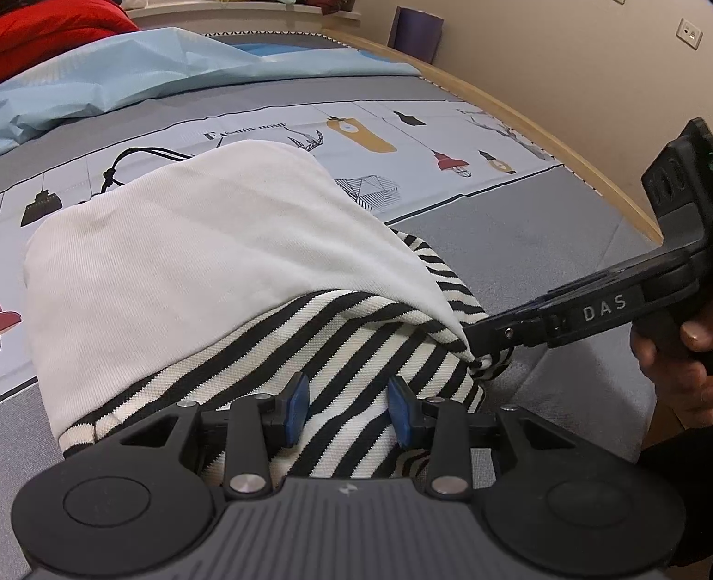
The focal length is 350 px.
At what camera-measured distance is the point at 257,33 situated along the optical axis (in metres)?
0.99

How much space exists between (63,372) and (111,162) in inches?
13.48

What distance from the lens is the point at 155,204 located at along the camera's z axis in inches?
6.88

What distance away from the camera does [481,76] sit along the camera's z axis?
1.10 m

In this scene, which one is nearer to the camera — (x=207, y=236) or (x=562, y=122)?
(x=207, y=236)

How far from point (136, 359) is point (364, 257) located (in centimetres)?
13.2

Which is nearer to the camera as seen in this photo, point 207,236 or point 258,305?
point 258,305

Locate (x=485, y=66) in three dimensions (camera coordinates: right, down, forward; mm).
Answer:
(505, -872, 1067)

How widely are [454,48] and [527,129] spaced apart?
673mm

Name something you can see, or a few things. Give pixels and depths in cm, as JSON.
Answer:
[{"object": "striped garment", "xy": [341, 342], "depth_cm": 16.2}, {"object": "bed", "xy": [567, 231], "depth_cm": 47.0}]

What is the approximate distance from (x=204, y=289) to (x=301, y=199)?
95 millimetres

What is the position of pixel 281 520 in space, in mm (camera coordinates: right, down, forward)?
(-13, 39, 49)

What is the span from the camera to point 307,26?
109.7 cm

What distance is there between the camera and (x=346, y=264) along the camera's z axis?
0.617 ft

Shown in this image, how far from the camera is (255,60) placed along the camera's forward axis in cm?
65.9

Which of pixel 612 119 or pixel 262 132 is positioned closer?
pixel 262 132

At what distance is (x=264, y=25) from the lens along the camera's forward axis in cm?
99.2

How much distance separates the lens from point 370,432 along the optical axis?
0.14 metres
